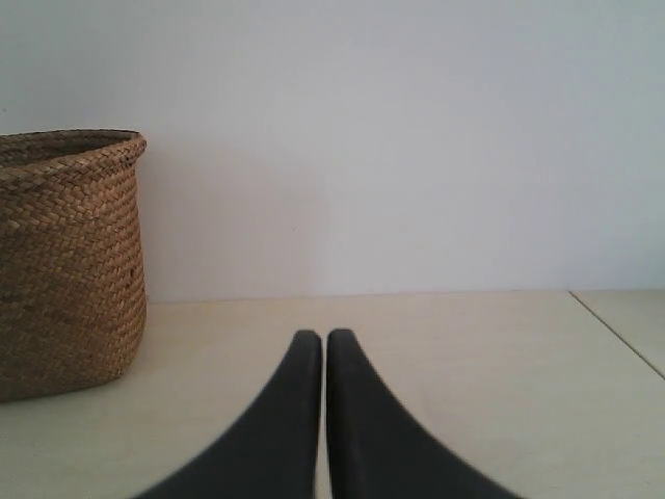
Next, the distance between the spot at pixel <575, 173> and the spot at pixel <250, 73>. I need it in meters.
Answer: 0.418
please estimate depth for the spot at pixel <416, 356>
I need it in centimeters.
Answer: 56.8
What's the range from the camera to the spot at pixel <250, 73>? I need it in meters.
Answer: 0.593
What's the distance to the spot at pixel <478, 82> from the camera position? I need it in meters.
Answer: 0.603
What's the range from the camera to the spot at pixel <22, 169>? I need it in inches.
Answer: 16.0
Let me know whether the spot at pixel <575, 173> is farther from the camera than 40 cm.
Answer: yes
